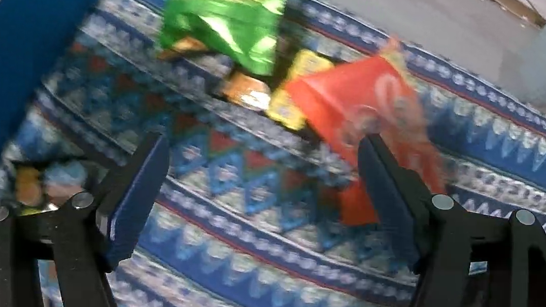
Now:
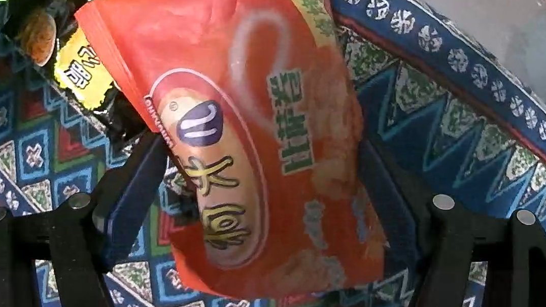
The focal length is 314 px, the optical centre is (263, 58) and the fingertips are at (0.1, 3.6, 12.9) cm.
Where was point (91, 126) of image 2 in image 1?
[272, 145]
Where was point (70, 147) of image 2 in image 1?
[257, 161]
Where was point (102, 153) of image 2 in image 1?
[280, 159]
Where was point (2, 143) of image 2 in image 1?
[191, 171]
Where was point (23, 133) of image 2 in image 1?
[213, 159]
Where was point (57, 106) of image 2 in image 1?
[244, 137]
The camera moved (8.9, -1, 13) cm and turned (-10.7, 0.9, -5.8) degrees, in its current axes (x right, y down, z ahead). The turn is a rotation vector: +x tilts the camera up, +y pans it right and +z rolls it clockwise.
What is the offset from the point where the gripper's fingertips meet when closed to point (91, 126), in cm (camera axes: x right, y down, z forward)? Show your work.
Match in image 1: (272, 145)
Lens distortion: too large to triangulate
Depth by eye ≈ 14.4 cm
Right of the camera ≈ -9.0 cm
Down from the camera ≈ 3.5 cm
Offset = (right, down, depth) - fingertips = (-9.0, 3.5, 14.4) - (0.1, 3.6, 12.9) = (-9.1, -0.1, 1.5) cm
Between the fingers? no
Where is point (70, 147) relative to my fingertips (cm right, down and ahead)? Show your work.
Match in image 1: (257, 161)
Lens distortion: too large to triangulate
Depth by eye ≈ 14.1 cm
Right of the camera ≈ -10.4 cm
Down from the camera ≈ 4.8 cm
Offset = (right, down, depth) - fingertips = (-10.4, 4.8, 14.1) - (0.1, 3.6, 12.9) = (-10.5, 1.2, 1.2) cm
Between the fingers? no
